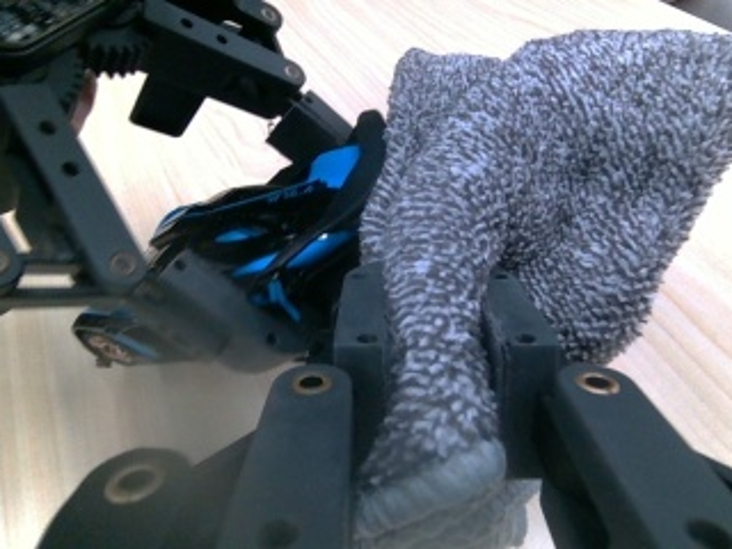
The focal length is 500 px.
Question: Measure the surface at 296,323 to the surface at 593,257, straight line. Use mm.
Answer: 72 mm.

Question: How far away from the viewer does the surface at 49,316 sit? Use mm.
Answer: 250 mm.

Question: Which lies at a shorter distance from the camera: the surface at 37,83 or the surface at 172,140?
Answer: The surface at 37,83.

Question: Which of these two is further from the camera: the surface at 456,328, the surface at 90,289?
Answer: The surface at 90,289.

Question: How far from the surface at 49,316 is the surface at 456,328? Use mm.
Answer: 241 mm.

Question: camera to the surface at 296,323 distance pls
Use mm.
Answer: 127 mm.

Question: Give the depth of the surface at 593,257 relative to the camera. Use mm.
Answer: 103 mm.

